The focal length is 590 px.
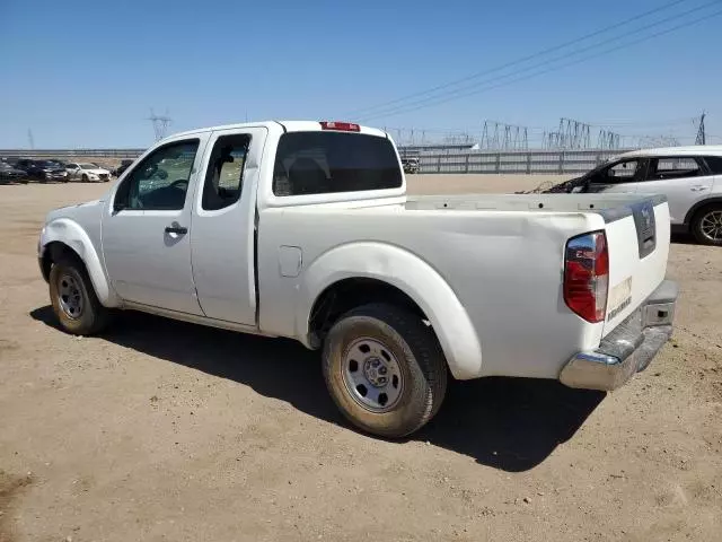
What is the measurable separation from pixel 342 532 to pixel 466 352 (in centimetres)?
106

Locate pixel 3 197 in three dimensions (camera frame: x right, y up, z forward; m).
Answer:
(-15.04, 3.11, 24.86)

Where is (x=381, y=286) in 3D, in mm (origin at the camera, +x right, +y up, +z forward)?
(124, -90, 3500)

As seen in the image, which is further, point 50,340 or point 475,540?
point 50,340

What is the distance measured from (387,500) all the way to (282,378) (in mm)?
1741

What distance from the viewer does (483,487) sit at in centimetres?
303

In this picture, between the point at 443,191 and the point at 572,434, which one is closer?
the point at 572,434

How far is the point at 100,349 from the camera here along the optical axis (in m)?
5.19

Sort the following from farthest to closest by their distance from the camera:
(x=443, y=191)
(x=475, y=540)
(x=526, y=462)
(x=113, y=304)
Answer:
(x=443, y=191) → (x=113, y=304) → (x=526, y=462) → (x=475, y=540)

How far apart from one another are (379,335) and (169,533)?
143 cm

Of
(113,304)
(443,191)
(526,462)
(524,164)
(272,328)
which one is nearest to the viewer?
(526,462)

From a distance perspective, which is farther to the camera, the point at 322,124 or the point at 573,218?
the point at 322,124

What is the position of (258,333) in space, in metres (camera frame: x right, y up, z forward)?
(-0.70, -0.43, 4.07)

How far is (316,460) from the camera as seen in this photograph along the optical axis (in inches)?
130

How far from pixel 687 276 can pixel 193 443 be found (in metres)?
6.44

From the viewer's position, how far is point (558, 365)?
9.39 ft

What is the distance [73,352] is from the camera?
16.8 ft

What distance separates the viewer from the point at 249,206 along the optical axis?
12.7ft

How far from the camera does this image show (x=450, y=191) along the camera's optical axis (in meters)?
25.9

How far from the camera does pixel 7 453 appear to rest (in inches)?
135

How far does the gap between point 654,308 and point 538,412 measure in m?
0.97

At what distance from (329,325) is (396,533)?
1472 mm

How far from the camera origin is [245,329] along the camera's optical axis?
13.4 feet
